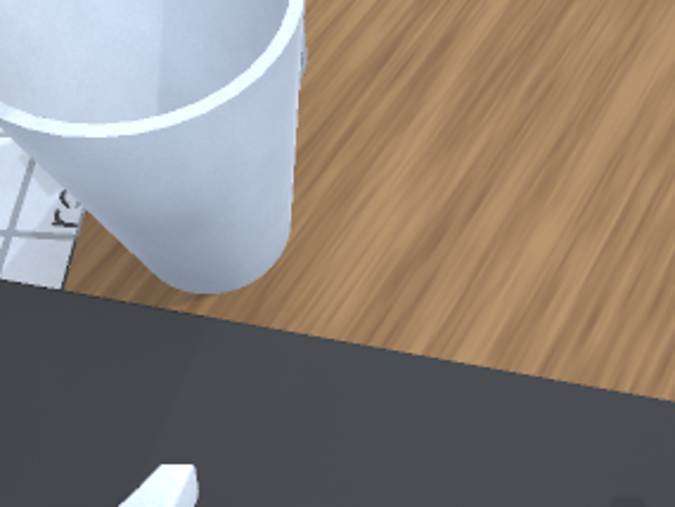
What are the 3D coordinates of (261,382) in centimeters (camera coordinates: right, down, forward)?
(-1.6, 2.8, 13.1)

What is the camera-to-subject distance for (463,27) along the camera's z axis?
0.869ft

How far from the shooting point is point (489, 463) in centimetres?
12.2

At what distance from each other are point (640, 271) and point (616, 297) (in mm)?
14

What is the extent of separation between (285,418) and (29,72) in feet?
0.356

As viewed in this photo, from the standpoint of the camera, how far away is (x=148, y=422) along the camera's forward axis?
0.417 ft

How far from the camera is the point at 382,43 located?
261mm

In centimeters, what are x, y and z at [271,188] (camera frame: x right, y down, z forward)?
(-1.7, -1.7, 16.8)

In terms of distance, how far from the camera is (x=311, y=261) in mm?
215

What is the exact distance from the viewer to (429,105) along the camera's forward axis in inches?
9.69

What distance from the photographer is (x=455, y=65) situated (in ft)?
0.838

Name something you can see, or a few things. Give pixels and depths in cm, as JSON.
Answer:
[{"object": "cup", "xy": [136, 43], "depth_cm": 18.7}]

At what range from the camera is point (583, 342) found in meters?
0.200

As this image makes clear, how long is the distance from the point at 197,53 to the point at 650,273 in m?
0.164
